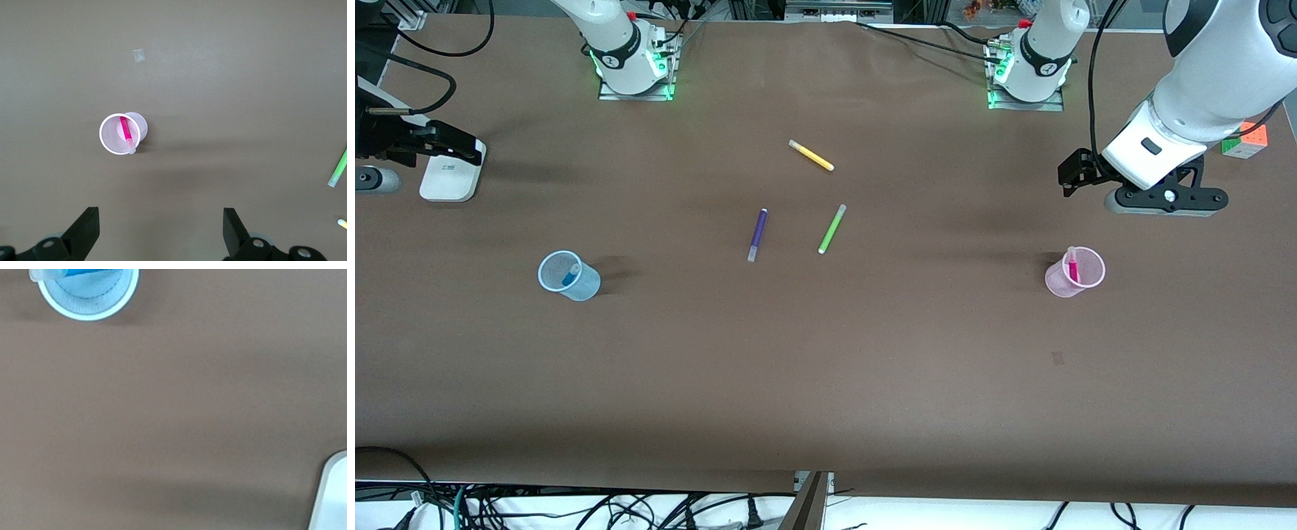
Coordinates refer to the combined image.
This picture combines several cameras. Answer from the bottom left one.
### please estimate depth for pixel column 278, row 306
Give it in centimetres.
~57.9cm

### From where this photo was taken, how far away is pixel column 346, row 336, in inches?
~23.8in

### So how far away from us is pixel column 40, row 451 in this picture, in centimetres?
~59.0cm

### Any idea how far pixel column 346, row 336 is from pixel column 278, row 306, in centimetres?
~8.8cm

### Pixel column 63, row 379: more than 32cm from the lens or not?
Yes

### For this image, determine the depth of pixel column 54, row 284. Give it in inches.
~19.4in

